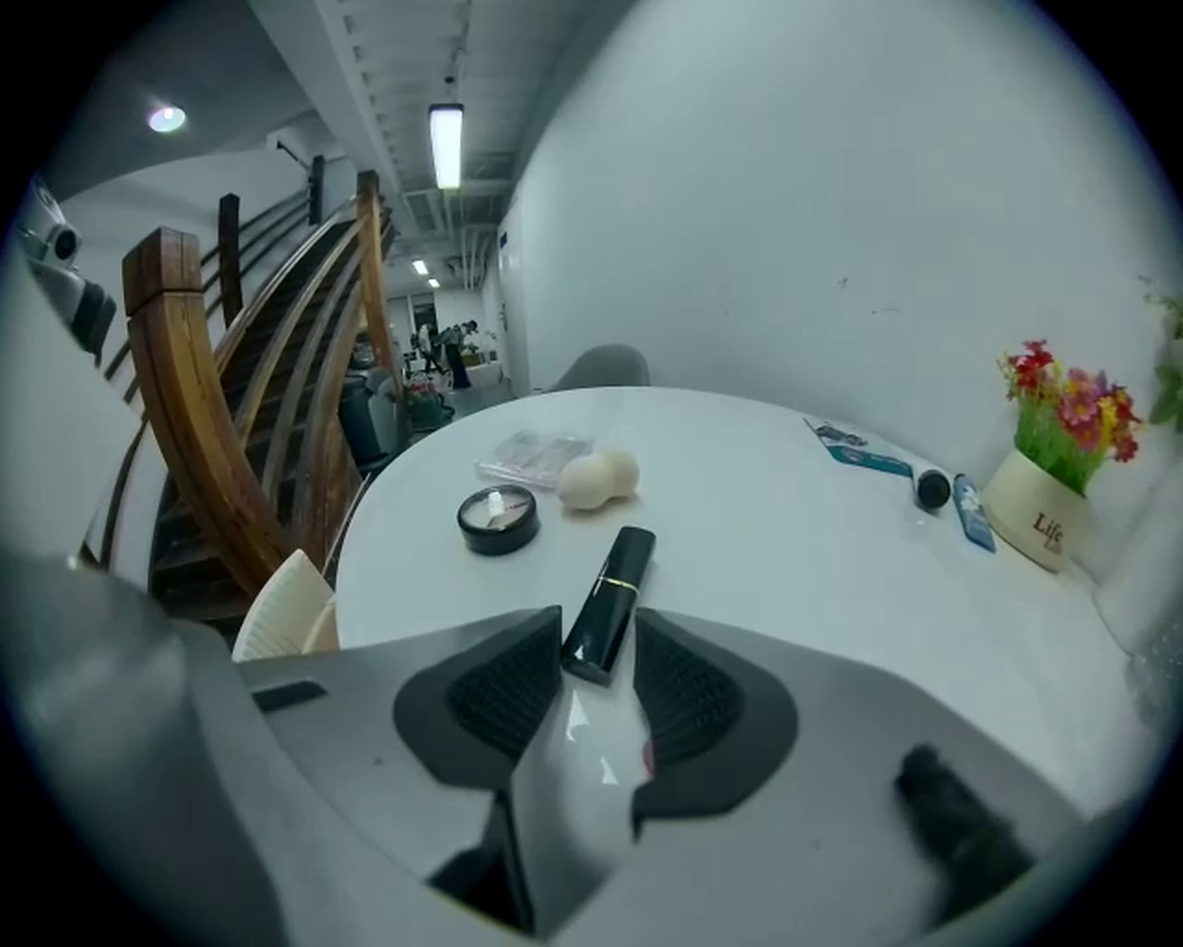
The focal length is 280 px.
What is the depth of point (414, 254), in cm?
297.6
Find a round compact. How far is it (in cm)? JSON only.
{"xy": [498, 520], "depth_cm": 15.8}
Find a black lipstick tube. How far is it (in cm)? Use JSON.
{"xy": [610, 600], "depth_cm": 11.4}
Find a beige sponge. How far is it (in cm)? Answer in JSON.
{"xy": [599, 479], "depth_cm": 17.8}
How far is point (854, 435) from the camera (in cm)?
30.8
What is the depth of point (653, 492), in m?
0.211
